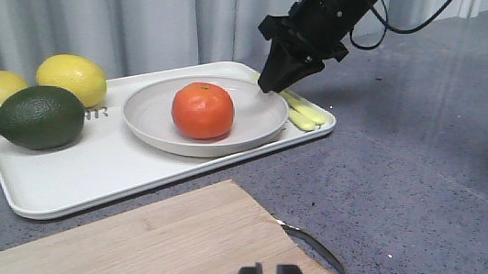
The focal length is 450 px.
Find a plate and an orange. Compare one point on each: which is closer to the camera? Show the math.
Plate: pixel (260, 117), depth ≈ 58.7 cm
Orange: pixel (204, 111), depth ≈ 48.8 cm
Compare the depths: 48.8 < 58.7
Closer to the camera: orange
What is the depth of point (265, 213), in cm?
40.1
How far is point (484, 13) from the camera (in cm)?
117.3
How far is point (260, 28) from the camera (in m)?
0.512
